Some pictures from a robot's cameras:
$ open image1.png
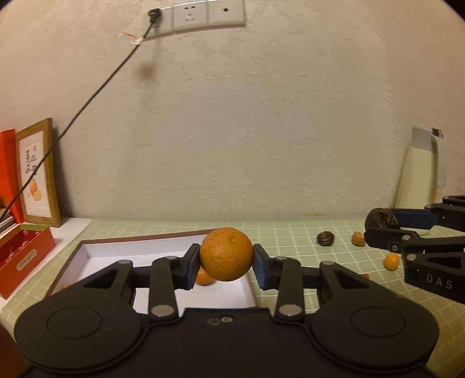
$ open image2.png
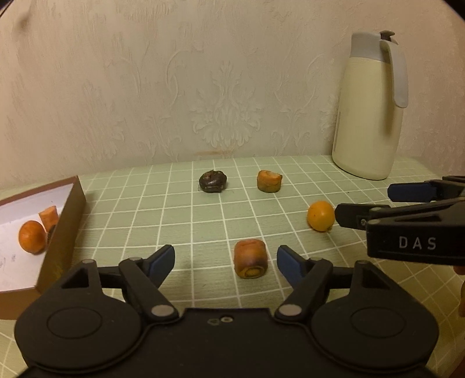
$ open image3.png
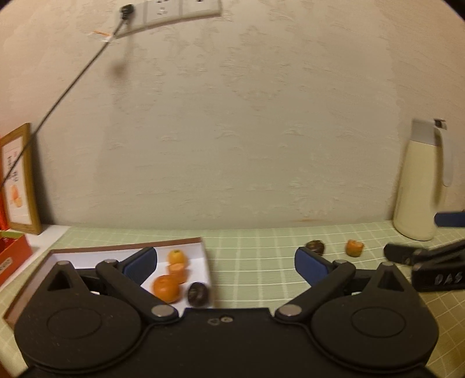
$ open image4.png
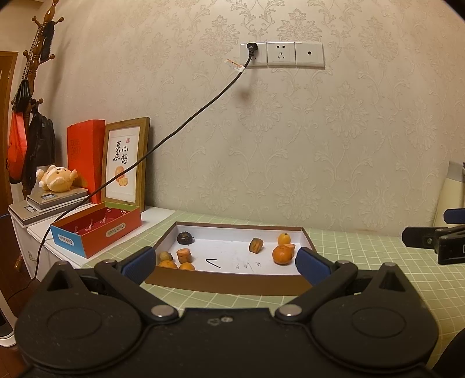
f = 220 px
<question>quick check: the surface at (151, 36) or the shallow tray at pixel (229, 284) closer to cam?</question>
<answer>That would be the shallow tray at pixel (229, 284).</answer>
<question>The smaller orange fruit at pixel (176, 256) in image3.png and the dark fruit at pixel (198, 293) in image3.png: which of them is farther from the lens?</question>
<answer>Farther: the smaller orange fruit</answer>
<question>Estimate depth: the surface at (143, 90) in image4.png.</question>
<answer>Close to 74 centimetres.</answer>
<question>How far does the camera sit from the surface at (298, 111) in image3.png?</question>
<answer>I'd estimate 42 centimetres.</answer>
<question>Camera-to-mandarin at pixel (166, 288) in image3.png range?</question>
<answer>27 centimetres or so.</answer>
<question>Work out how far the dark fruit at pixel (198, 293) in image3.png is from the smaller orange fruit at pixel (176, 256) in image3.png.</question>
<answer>It's about 10 centimetres.</answer>
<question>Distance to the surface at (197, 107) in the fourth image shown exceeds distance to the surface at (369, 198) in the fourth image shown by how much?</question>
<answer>Around 12 centimetres deeper.</answer>
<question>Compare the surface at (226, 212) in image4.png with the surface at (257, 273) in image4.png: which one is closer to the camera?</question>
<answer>Closer: the surface at (257, 273) in image4.png</answer>
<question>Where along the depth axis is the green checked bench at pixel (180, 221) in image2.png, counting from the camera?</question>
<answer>Somewhere near 26 centimetres.</answer>
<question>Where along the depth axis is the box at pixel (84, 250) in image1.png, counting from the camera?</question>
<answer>39 centimetres, roughly.</answer>
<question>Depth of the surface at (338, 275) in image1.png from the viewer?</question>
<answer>It's about 9 centimetres away.</answer>
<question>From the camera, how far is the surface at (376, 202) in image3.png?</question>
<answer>47 centimetres or so.</answer>
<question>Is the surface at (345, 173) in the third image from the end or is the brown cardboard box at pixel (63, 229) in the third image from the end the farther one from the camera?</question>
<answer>I'd go with the surface at (345, 173) in the third image from the end.</answer>
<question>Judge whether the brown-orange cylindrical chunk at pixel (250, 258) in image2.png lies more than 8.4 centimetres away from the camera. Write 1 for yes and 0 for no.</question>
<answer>1</answer>
